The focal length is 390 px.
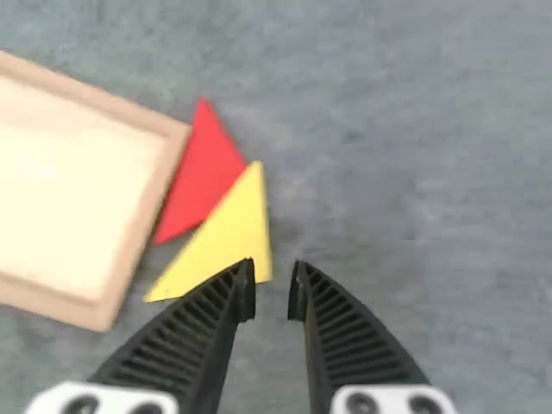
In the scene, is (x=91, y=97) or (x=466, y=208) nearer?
(x=91, y=97)

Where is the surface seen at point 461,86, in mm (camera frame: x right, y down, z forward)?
(144, -87, 298)

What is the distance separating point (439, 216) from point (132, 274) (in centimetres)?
19.9

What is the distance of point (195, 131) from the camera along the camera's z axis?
0.235 m

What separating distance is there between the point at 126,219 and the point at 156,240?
0.020 metres

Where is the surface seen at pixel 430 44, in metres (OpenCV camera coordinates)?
(0.121, -0.120, 0.301)

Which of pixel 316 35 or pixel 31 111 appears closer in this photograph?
pixel 31 111

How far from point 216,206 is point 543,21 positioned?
334 mm

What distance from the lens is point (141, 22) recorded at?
0.244 meters

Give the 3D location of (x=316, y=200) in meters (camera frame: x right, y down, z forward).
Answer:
(0.029, -0.001, 0.247)

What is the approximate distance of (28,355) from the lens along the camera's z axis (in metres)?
0.192

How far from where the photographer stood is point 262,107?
252 millimetres

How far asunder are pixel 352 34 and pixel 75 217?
0.721 ft

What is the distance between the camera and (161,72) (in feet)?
0.788

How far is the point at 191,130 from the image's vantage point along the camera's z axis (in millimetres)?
235

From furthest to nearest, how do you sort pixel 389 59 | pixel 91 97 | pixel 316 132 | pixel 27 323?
1. pixel 389 59
2. pixel 316 132
3. pixel 91 97
4. pixel 27 323

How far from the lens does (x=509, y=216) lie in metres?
0.282

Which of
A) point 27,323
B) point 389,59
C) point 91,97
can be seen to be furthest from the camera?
point 389,59

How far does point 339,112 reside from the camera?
0.266m

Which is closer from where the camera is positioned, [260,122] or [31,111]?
[31,111]

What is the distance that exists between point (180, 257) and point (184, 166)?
2.07 inches

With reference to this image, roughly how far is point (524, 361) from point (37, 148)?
32.6cm

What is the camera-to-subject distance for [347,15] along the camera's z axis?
0.937ft
